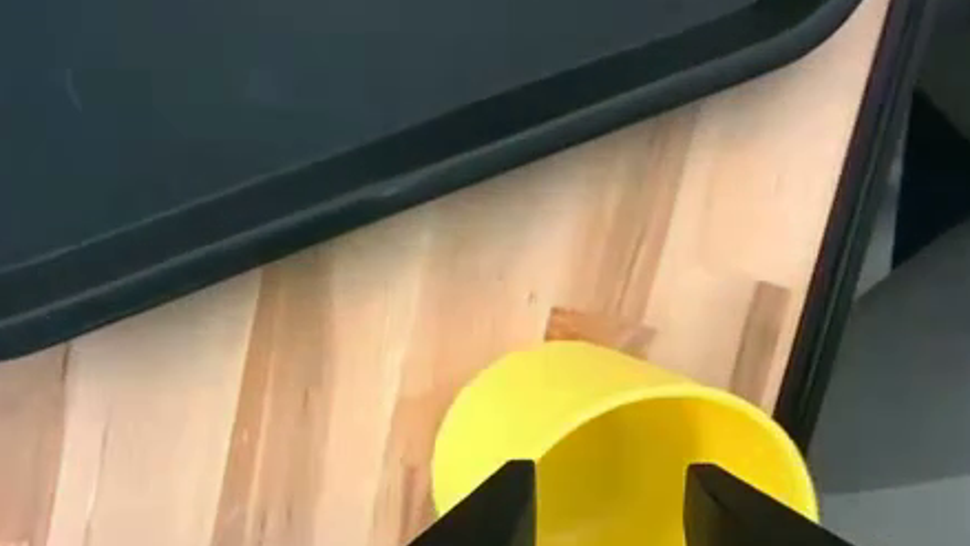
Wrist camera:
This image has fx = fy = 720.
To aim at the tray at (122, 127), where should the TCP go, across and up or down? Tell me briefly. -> Slide 0.129 m left and 0.051 m up.
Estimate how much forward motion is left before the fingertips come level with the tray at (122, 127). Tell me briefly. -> 0.112 m.
